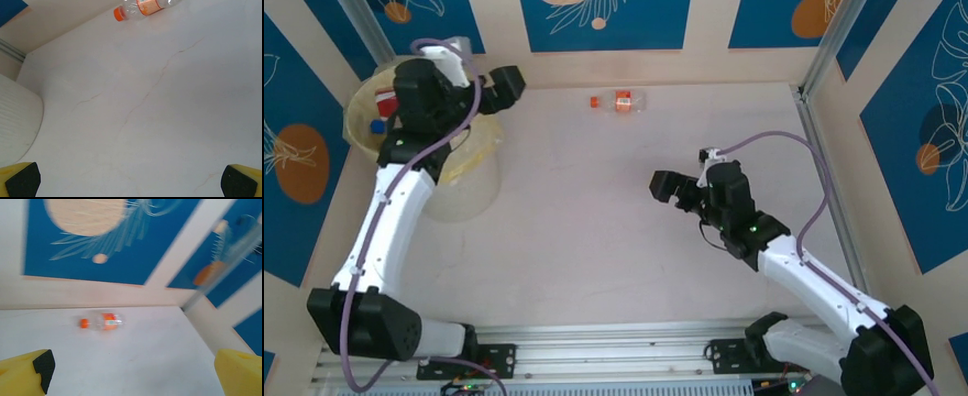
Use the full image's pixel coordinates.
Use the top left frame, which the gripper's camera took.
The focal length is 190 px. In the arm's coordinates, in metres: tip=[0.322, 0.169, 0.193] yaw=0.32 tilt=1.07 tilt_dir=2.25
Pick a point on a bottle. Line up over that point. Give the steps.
Bottle: at (147, 3)
Going straight down, the gripper lands at: (209, 193)
Offset right in the picture: about -0.043 m
Offset up in the picture: about 0.348 m
Picture right, in the arm's axes = (cos(yaw), sin(yaw)) = (cos(0.32), sin(0.32)) = (0.949, 0.315)
Picture up, in the arm's axes = (-sin(yaw), cos(yaw)) = (-0.315, 0.949)
Move = offset right * picture right + offset up * picture up = -0.043 * (0.949, 0.315) + 0.348 * (-0.315, 0.949) = (-0.150, 0.317) m
Target = tip + move = (0.322, 0.169) + (-0.150, 0.317) = (0.172, 0.486) m
Distance to move = sqrt((-0.150)^2 + 0.317^2) = 0.351 m
Lined up before the move (within 0.02 m)? 0.351 >= 0.02, so no
